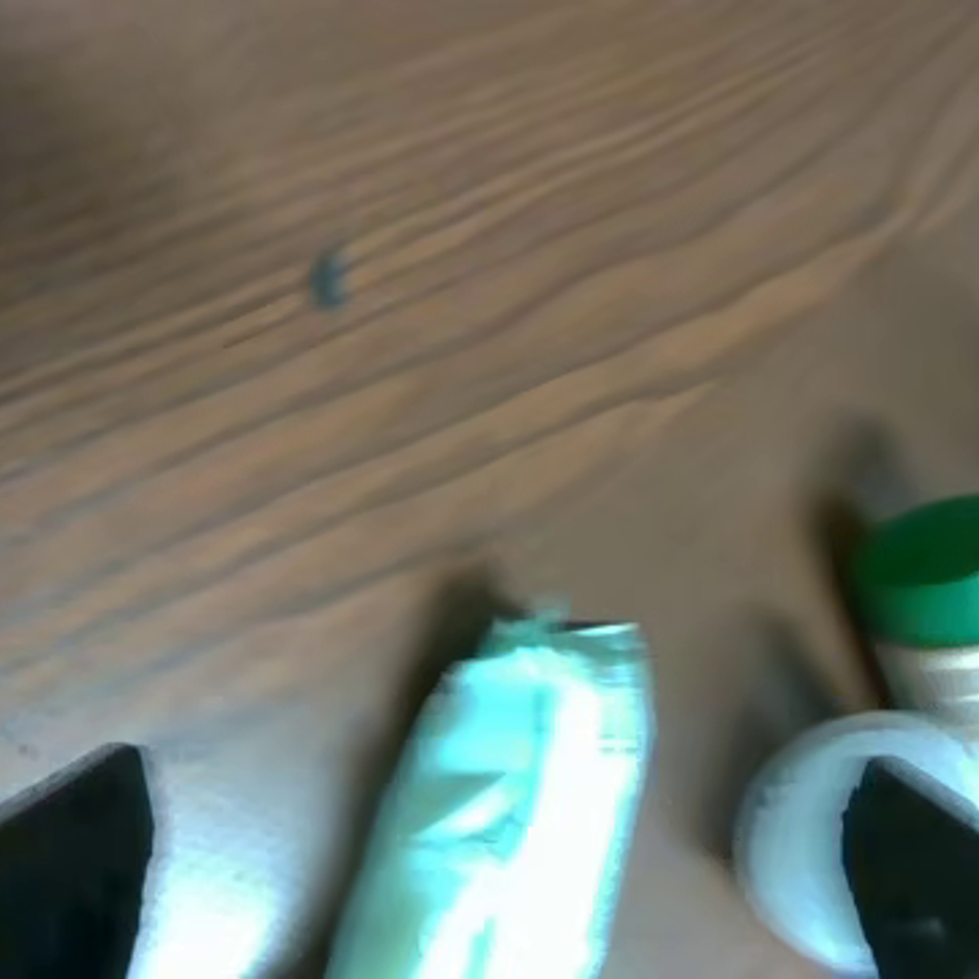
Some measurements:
Query: Pushing the jar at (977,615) leftward: does that bring it nearer the image centre?
A. no B. yes
Result: B.
Query: Suppose the jar were carried across to the other side of the gripper. Would the gripper then be to the right of it, as the camera sees it?
A. yes B. no
Result: A.
Query: Scanning this photo from top to bottom, which of the jar or the mint-green packet at (499,841) do you reach last?
A. the mint-green packet B. the jar
Result: A.
Query: If you spun the picture half a turn, which of the mint-green packet at (499,841) or the jar would sit lower in the frame?
A. the mint-green packet B. the jar
Result: B.
